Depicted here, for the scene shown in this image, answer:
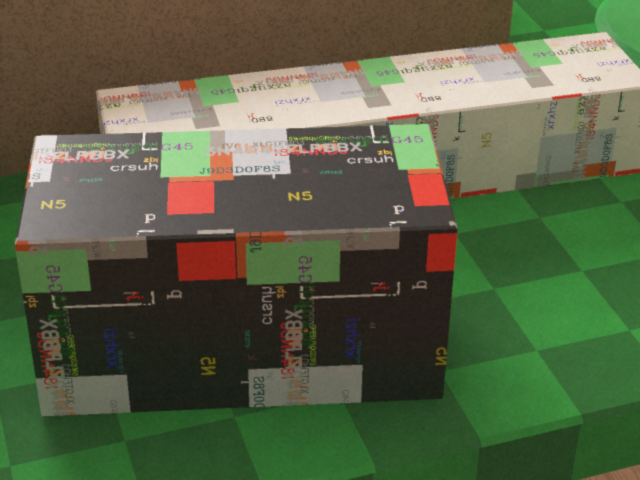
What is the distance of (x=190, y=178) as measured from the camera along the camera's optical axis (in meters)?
0.405

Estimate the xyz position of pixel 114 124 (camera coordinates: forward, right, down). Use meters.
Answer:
(0.483, -0.074, -0.042)

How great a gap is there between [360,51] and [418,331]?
19.3 centimetres

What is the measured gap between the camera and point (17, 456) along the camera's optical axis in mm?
405

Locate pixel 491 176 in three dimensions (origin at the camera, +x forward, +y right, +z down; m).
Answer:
(0.516, 0.066, -0.025)

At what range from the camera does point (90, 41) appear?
0.512 metres

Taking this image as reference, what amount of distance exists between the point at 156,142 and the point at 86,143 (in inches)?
0.86

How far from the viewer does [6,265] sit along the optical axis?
0.482 metres

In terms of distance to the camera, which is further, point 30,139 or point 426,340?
point 30,139

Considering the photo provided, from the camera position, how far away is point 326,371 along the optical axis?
1.363ft

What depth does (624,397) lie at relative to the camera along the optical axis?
16.87 inches

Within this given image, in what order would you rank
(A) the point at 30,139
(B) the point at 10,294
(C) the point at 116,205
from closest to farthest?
(C) the point at 116,205 < (B) the point at 10,294 < (A) the point at 30,139

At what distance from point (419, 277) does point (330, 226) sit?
0.106 ft

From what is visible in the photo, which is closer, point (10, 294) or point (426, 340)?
point (426, 340)

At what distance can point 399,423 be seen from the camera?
1.371 feet

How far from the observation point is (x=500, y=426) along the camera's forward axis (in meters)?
0.417

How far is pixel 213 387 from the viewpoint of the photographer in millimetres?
416

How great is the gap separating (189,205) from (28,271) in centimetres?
5.0

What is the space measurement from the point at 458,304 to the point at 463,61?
10.9 cm

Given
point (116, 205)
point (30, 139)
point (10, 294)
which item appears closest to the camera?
point (116, 205)

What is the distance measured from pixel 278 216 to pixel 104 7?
158mm

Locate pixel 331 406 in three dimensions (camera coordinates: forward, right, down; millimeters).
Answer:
(424, 4, 53)
